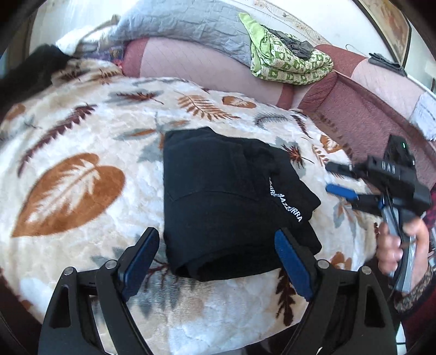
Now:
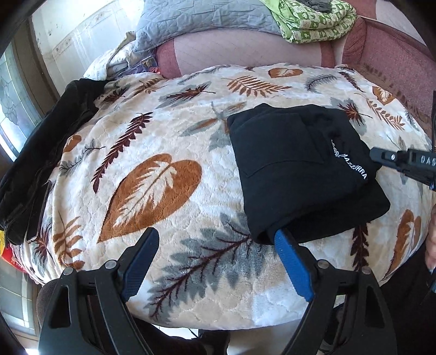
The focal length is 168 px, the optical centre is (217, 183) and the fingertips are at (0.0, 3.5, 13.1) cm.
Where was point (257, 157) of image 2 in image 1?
[187, 181]
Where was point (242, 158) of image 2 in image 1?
[170, 179]
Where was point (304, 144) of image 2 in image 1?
[241, 177]
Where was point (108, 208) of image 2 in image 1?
[26, 200]
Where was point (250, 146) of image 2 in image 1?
[182, 168]
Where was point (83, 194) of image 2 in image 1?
[6, 176]
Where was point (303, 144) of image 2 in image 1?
[240, 177]
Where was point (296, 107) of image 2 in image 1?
[240, 138]
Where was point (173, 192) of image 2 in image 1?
[91, 199]
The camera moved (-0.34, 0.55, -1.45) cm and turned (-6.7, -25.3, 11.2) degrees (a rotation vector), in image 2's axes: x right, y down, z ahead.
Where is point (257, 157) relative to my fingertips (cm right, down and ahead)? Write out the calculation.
In image 1: (187, 181)
Lens distortion: small
Without the rotation = (187, 181) rotated by (6.7, 25.3, -11.2) degrees = (260, 159)
Disparity in x = 260 - 257 = 3 px, too small to triangulate
Depth: about 15.6 cm
Right of the camera: about 3.9 cm
Down from the camera: about -2.4 cm
Offset = (right, down, depth) - fingertips = (3.9, -2.4, 15.6) - (0.0, 3.5, 13.1) = (3.9, -5.9, 2.5) cm
Is that point where the fingertips would close? no
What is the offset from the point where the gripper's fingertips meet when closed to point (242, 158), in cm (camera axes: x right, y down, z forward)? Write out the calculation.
In image 1: (170, 179)
Lens distortion: small
Without the rotation = (170, 179) rotated by (6.7, 25.3, -11.2) degrees = (243, 161)
Disparity in y = 161 - 158 = 3 px, too small to triangulate
Depth: about 17.1 cm
Right of the camera = (x - centre x) * depth / focal length = (242 - 217) * 17.1 / 168 = 2.5 cm
Down from the camera = (y - centre y) * depth / focal length = (158 - 183) * 17.1 / 168 = -2.5 cm
Offset = (right, down, depth) - fingertips = (2.5, -2.5, 17.1) - (0.0, 3.5, 13.1) = (2.5, -6.0, 4.0) cm
Is that point where the fingertips would close? no
